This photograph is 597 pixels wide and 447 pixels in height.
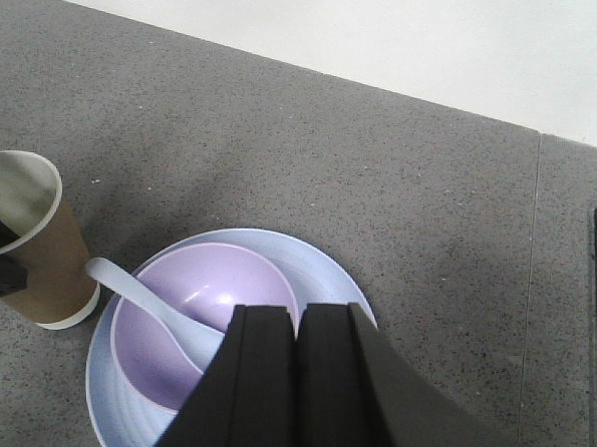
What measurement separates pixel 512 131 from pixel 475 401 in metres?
0.338

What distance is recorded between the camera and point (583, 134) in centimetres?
58.4

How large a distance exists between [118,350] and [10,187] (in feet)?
0.453

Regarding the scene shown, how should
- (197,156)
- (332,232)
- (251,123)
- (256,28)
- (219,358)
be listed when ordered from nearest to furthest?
1. (219,358)
2. (332,232)
3. (197,156)
4. (251,123)
5. (256,28)

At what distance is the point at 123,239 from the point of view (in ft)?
1.553

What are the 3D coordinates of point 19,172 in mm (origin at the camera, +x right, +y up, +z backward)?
(-195, 36, -352)

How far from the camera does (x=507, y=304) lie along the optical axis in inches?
17.95

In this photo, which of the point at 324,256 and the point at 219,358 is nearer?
the point at 219,358

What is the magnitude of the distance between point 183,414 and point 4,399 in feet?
1.243

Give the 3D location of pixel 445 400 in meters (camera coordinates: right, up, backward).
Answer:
(0.023, -0.027, -0.079)

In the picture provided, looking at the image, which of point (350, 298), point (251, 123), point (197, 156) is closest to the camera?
point (350, 298)

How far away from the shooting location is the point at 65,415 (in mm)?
377

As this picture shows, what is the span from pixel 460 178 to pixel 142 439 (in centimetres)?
39.5

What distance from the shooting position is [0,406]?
378mm

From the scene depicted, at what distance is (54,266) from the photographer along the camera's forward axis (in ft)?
1.098

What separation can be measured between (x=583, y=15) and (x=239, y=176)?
0.376 m

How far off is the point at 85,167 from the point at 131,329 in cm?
22.6

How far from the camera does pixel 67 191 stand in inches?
19.77

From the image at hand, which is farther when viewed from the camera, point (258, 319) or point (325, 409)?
point (258, 319)

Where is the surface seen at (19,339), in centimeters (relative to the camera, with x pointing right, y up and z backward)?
(-22.5, -9.3, -40.9)

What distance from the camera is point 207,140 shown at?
55.8 cm

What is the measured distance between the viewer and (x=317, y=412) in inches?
3.24
